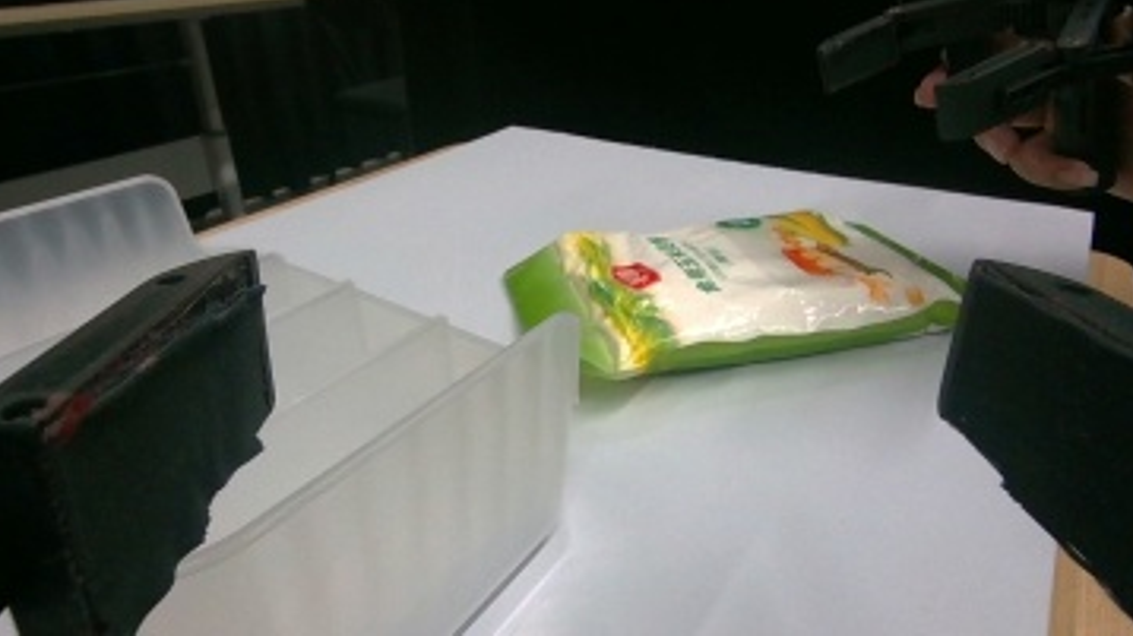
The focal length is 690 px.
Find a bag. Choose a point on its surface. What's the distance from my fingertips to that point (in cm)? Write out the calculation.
Where the fingertips would meet: at (599, 302), depth ≈ 11.4 cm
Bag: at (726, 289), depth ≈ 32.8 cm
Ahead = object depth - fingertip depth = 32.8 - 11.4 = 21.4 cm
Right of the fingertips ≈ 7.8 cm
Down from the fingertips ≈ 0.8 cm
Distance = √(ahead² + right² + down²) = √(21.4² + 7.8² + 0.8²) = 22.8 cm
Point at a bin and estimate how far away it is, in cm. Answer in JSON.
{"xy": [394, 479], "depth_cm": 14.7}
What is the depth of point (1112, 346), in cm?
7.1
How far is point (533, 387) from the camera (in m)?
0.184
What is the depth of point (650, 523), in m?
0.238
